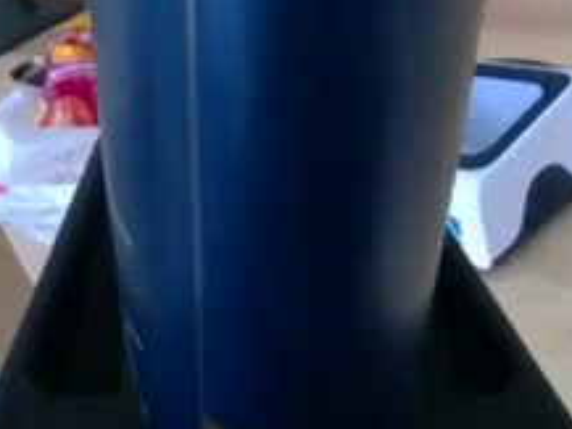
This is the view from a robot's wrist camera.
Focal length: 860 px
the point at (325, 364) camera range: 0.07 m.
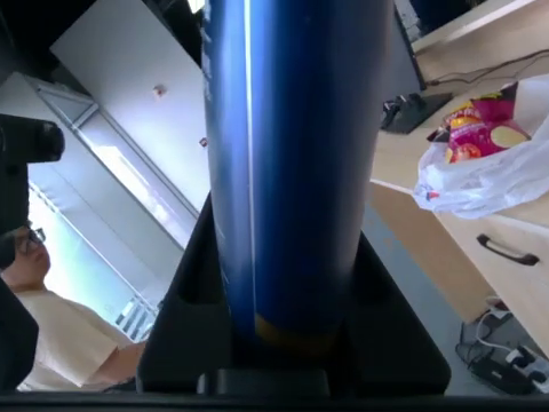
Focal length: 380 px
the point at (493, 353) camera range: 1.52 m.
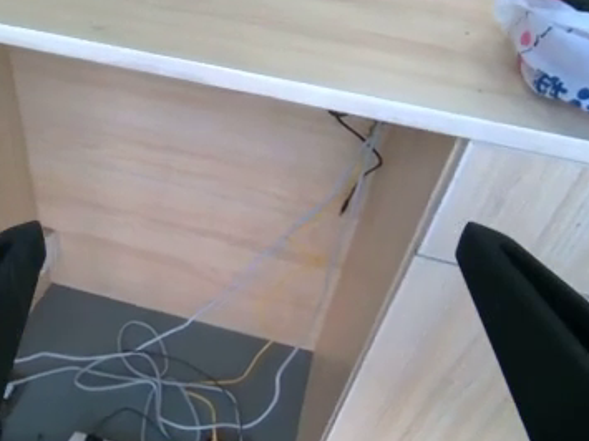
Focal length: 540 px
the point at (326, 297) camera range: 1.23 m.
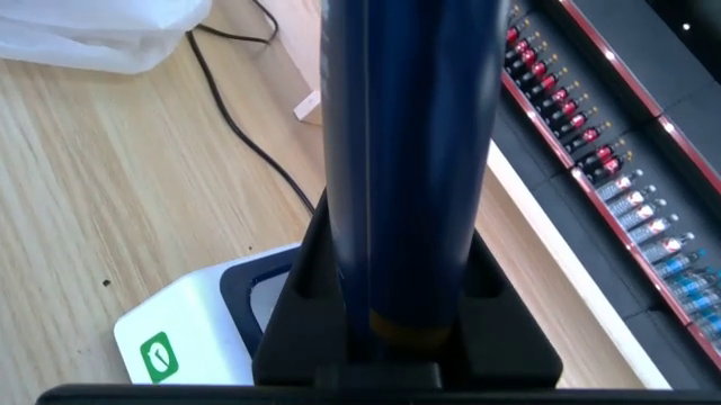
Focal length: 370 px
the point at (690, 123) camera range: 1.65 m.
